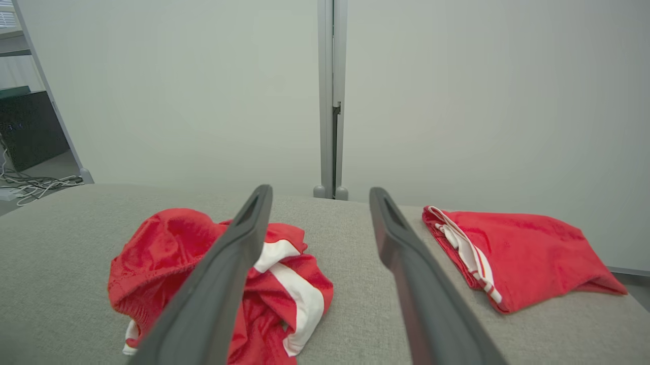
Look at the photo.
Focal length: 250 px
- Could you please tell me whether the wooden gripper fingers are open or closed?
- The gripper fingers are open, but they look dark grey rather than wooden.
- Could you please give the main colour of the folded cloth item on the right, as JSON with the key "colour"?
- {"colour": "red"}
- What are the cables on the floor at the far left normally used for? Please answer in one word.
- Connecting
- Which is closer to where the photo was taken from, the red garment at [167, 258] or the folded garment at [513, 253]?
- The red garment.
